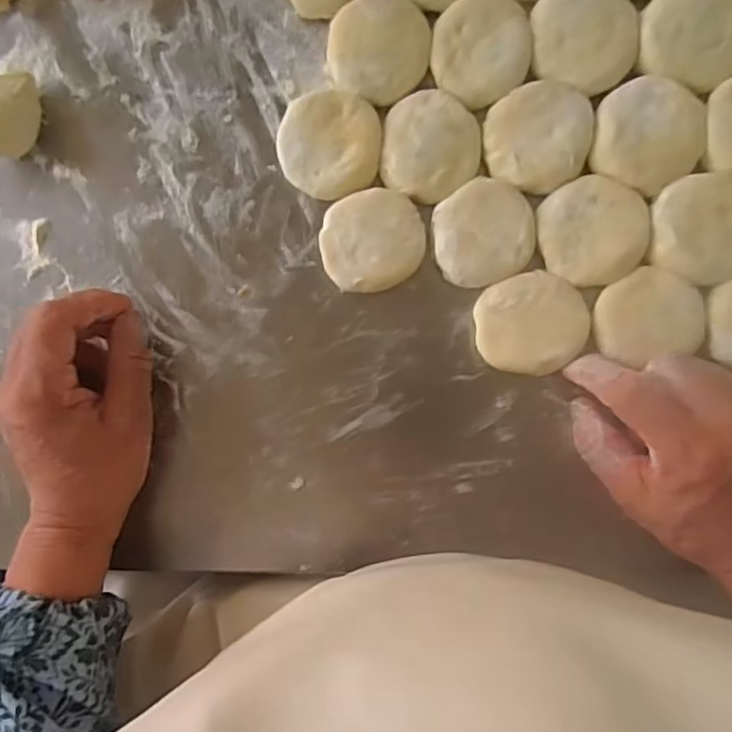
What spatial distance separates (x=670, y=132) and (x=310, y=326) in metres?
0.218

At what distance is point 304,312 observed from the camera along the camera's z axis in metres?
0.391

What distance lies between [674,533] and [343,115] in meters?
0.289

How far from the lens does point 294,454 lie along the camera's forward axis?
38.9 centimetres

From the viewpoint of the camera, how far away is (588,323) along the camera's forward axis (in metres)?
0.376

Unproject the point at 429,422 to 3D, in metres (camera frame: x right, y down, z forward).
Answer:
(0.036, 0.035, 0.388)

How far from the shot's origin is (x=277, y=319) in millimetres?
389

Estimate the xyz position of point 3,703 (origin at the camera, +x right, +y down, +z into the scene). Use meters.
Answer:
(-0.171, 0.159, 0.276)

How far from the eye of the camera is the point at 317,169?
1.243 ft

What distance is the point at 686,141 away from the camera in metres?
0.379

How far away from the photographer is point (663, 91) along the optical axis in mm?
382

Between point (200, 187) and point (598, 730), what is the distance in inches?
13.25

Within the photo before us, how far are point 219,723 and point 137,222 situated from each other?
29.0cm

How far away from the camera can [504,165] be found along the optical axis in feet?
1.254

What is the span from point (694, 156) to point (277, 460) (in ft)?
0.930

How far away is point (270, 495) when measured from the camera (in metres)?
0.387

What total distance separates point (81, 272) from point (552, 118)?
28.3cm

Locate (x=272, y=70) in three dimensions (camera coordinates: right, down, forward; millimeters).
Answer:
(-57, -172, 394)
